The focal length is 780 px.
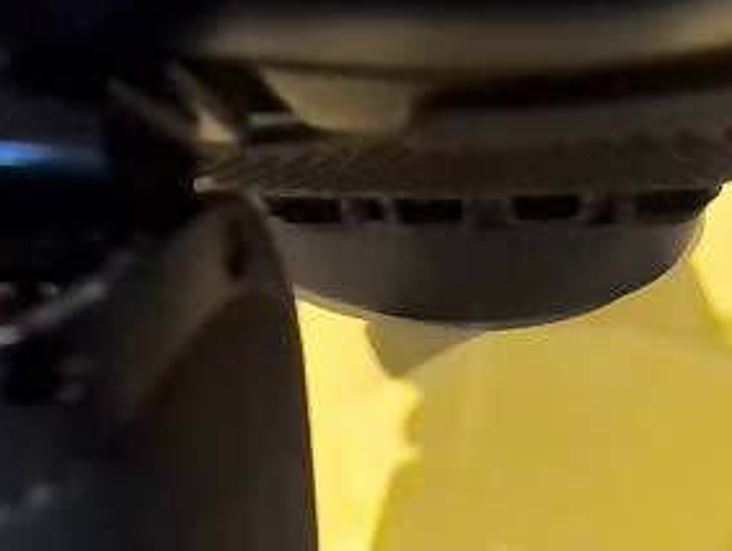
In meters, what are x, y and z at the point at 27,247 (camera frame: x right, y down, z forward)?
(-0.022, -0.002, 0.054)

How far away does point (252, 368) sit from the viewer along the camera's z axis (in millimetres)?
63

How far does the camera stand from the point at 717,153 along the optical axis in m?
0.065

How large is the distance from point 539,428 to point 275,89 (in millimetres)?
144

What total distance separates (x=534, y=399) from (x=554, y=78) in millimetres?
145

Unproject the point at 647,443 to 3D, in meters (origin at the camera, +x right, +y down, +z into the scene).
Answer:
(0.068, 0.040, 0.178)

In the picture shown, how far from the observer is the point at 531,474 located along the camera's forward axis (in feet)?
0.579

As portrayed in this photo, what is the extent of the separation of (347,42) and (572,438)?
14.8cm

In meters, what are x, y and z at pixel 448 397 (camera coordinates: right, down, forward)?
(0.021, 0.031, 0.192)

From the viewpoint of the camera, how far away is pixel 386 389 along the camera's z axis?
0.642 feet

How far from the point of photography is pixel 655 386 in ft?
0.618

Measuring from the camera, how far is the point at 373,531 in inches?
6.75

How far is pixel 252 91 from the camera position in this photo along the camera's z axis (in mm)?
58

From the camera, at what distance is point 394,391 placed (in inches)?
7.67

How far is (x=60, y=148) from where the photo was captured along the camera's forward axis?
0.055 metres

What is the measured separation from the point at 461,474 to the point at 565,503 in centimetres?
2.5
